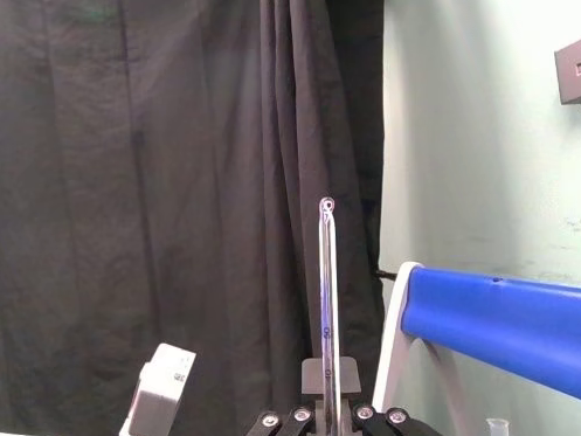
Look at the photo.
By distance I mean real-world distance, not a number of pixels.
Q: distance between the spot at pixel (236, 152) and the spot at pixel (96, 116)? Tell me briefly.
Around 36.0 centimetres.
In this photo, does the spot at pixel (33, 299) lie less than 77 centimetres from the point the shot was taken from?
no
Locate the black curtain with one point. Don't guess: give "skip" if it isn't shown.
(99, 212)
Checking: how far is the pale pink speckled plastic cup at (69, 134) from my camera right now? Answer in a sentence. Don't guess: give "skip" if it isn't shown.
skip
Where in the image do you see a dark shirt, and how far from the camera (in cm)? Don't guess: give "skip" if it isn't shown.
skip
